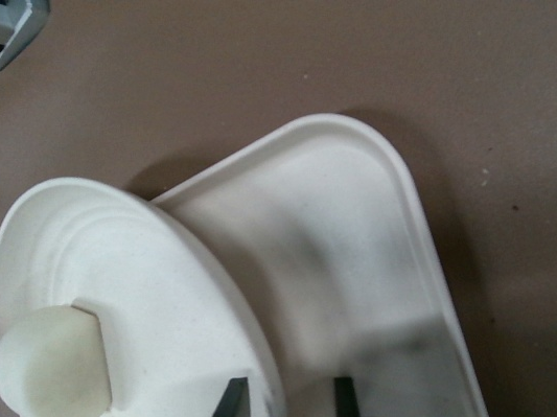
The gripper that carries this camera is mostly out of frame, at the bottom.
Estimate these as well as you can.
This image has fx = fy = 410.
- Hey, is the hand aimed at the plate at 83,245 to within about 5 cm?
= No
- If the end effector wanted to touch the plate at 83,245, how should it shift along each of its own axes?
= Left 10.6 cm, up 5.9 cm, forward 4.6 cm
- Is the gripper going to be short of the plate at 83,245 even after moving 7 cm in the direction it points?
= No
